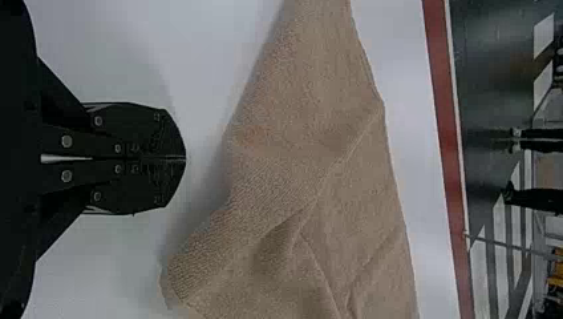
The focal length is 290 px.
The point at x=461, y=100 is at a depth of 2.83 m.
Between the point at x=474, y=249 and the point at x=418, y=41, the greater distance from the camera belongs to the point at x=474, y=249.
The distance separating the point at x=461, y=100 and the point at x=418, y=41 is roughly 2.87 m.
